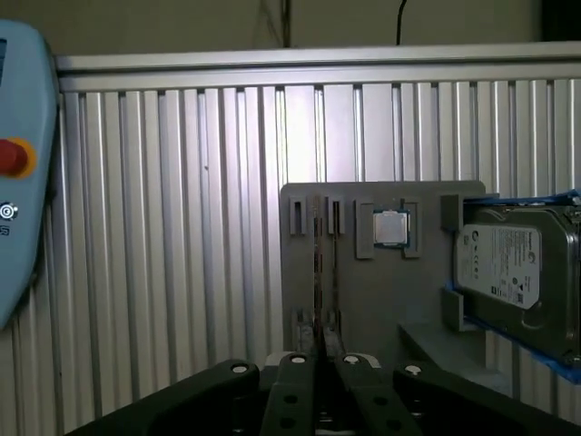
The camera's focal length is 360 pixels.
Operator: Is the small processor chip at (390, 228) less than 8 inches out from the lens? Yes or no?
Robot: no
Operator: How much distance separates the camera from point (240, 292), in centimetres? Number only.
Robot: 36.2
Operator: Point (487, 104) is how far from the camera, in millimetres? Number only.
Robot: 361
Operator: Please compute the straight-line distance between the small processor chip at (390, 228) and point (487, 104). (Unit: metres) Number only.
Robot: 0.164
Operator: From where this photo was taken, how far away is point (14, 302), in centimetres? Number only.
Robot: 33.4
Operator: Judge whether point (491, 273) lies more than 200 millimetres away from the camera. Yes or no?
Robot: yes
